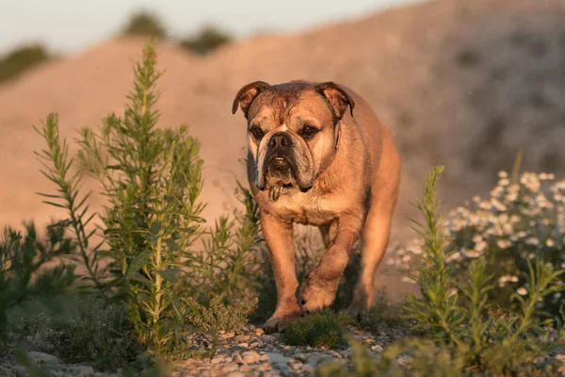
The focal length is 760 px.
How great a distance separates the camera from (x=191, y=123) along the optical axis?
1100 inches

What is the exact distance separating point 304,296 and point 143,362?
205 cm

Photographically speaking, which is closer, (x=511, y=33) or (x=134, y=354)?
(x=134, y=354)

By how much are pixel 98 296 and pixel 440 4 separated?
104 feet

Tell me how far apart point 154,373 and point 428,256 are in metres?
1.96

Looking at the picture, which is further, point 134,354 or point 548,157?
point 548,157

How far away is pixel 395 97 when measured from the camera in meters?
29.2

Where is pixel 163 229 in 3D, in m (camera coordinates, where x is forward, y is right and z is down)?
(4.80, -0.76, 0.26)

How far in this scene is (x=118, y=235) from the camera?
581cm

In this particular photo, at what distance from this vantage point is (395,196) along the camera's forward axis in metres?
7.73

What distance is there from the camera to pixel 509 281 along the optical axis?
8.28m

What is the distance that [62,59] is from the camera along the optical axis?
39.6 metres

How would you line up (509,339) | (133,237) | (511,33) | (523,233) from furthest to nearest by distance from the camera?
(511,33) → (523,233) → (133,237) → (509,339)

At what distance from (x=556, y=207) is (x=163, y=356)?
544cm

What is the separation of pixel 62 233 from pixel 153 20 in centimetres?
4627

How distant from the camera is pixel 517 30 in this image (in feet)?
103

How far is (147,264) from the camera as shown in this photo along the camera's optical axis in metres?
5.08

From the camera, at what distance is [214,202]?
18.0 metres

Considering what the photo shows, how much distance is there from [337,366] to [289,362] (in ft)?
4.09

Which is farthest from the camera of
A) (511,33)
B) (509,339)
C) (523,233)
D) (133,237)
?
(511,33)

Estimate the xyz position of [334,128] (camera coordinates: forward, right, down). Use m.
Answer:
(6.41, 0.44, -0.51)

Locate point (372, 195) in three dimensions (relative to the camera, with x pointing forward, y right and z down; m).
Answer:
(7.34, 0.87, 0.07)
